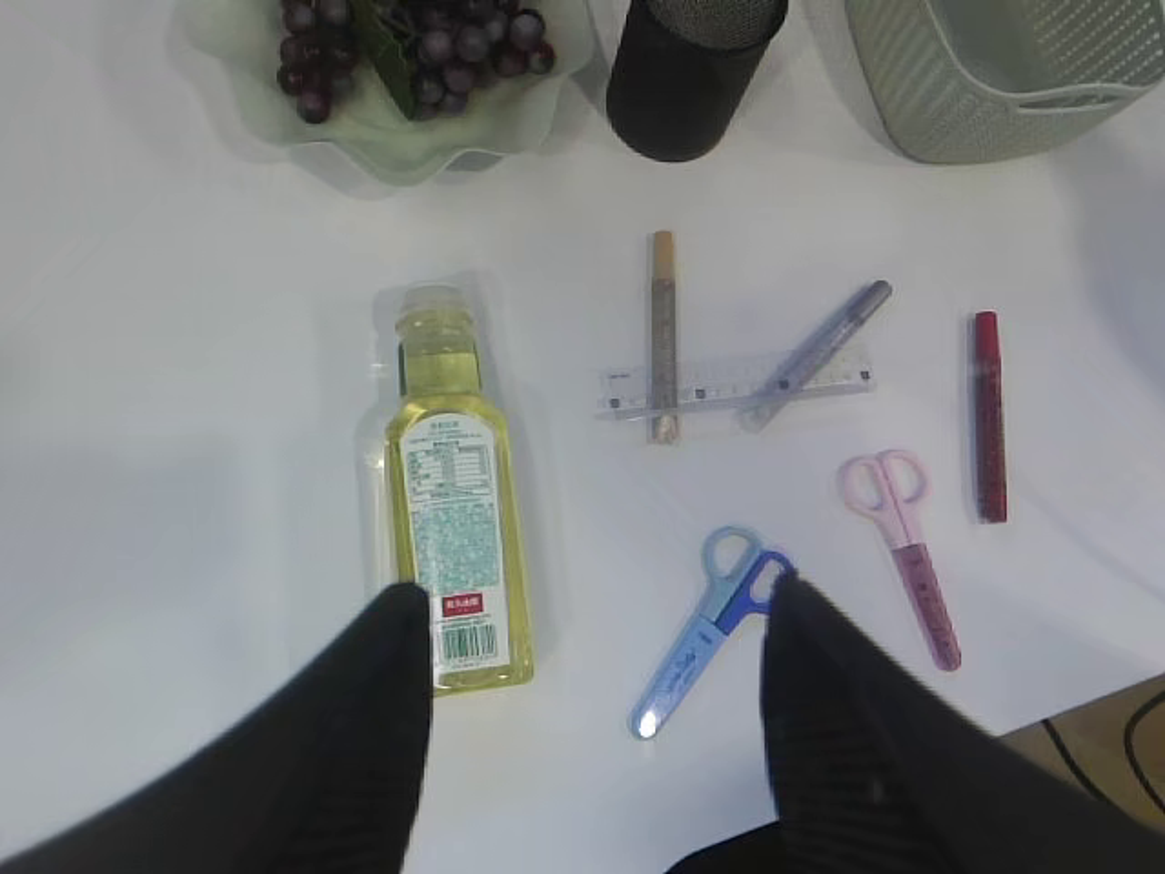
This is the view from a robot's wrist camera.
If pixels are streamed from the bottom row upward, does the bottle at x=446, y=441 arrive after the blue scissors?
Yes

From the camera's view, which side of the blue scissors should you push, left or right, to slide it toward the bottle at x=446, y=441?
Right

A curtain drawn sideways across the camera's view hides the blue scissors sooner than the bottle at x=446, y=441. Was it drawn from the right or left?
Right

